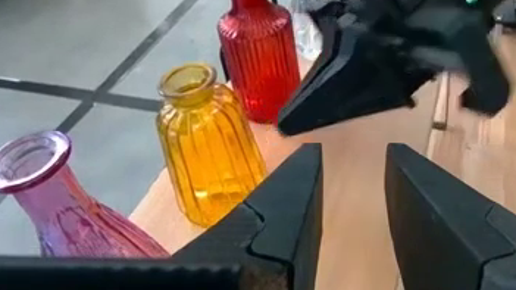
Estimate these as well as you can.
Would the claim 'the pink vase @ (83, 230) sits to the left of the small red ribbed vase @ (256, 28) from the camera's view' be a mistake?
no
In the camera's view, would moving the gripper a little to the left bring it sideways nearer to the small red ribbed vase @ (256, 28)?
yes
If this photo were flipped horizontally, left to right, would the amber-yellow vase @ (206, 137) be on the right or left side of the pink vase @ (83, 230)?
left
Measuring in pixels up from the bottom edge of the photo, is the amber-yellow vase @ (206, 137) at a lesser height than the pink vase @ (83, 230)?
no
